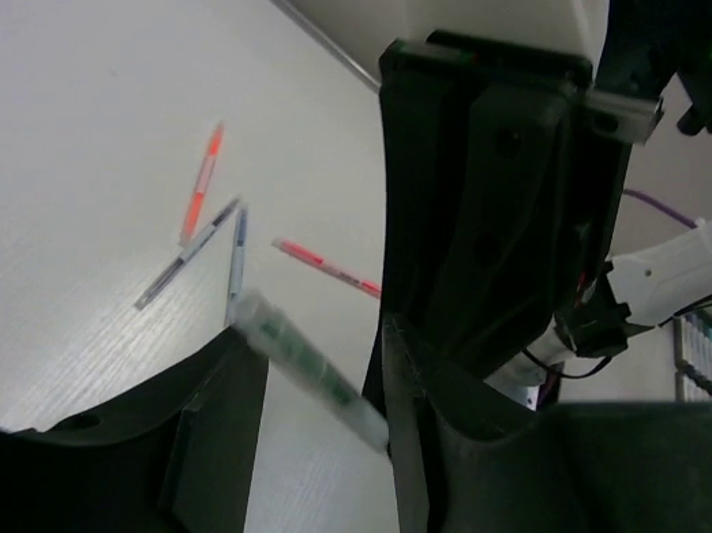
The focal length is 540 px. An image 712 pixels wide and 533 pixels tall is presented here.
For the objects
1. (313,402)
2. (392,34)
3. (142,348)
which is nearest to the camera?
(142,348)

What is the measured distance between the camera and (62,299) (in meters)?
0.40

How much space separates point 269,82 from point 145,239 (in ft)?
0.88

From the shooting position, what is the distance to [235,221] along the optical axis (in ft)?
1.68

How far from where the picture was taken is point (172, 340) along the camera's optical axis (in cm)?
42.7

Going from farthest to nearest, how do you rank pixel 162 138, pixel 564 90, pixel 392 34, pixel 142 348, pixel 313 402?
1. pixel 392 34
2. pixel 162 138
3. pixel 313 402
4. pixel 142 348
5. pixel 564 90

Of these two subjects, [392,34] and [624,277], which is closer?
[624,277]

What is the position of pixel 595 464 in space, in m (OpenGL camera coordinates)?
(0.014, -0.012, -0.032)

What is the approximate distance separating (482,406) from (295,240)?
18.44 inches

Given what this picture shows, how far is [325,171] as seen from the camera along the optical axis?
1.993ft

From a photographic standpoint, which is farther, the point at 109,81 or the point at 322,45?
the point at 322,45

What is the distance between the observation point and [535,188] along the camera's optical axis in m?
0.14

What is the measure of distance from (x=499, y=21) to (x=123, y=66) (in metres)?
0.48

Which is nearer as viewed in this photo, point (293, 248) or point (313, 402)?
point (313, 402)

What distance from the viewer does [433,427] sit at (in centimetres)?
7.2

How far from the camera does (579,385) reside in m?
0.68

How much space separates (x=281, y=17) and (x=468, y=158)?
634 millimetres

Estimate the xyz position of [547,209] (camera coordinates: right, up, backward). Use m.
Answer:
(0.055, 0.017, -0.155)

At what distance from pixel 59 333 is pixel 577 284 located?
357 millimetres

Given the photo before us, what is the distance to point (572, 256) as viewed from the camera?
17.3 cm

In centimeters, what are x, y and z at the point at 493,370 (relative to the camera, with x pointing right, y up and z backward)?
(5.0, -3.8, -19.5)

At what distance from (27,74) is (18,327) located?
9.23 inches

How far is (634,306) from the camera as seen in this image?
1.613 ft
